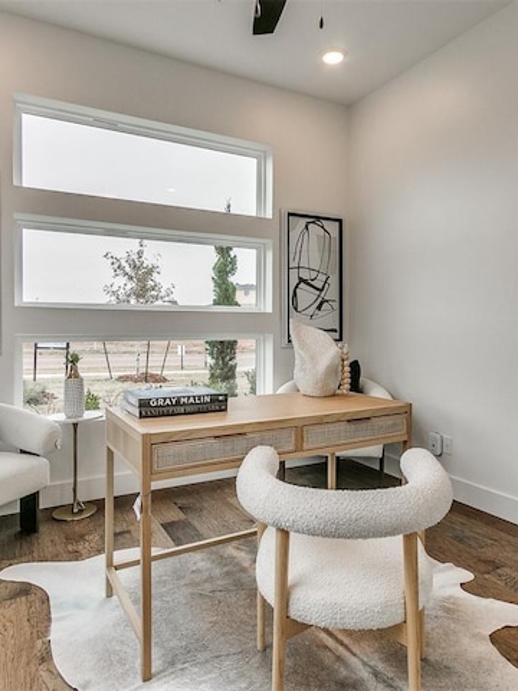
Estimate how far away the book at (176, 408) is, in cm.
174.0
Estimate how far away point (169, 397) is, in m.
1.750
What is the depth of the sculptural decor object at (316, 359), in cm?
217.0
